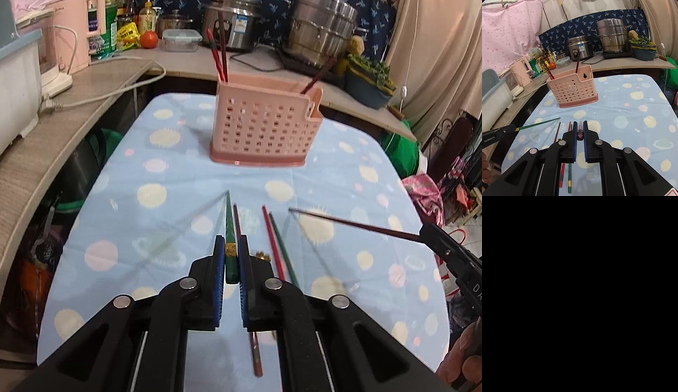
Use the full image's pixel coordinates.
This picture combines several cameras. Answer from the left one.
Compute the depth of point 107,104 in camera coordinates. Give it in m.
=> 0.335m
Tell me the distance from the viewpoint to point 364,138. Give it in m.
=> 0.572m
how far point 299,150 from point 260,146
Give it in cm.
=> 8.1cm
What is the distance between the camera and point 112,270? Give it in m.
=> 0.221m
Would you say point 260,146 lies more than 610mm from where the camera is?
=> nope
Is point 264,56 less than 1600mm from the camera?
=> yep
